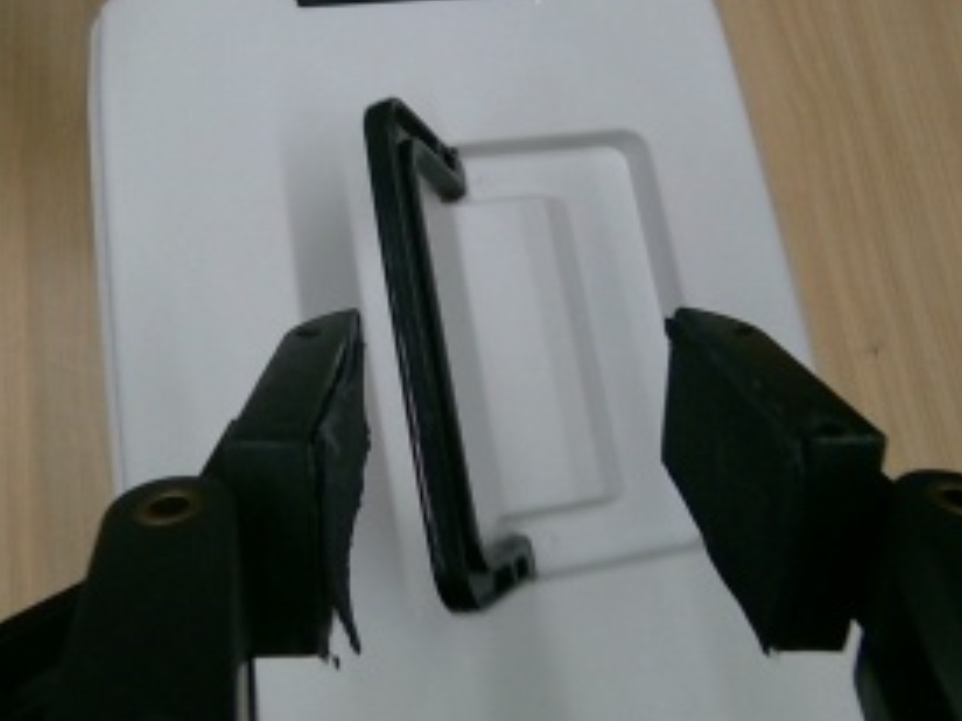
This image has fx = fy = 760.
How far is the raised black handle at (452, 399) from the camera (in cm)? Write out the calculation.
Actual size ≈ 10.8 cm
Edges: (399, 104), (490, 603)
Size in pixels = √((490 − 399)² + (603 − 104)²) = 507 px
Depth = focal length × actual size / size in pixels = 760 × 10.8 / 507 = 16.2 cm
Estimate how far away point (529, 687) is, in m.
0.172
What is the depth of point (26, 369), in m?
0.311
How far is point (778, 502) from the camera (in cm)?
7.4
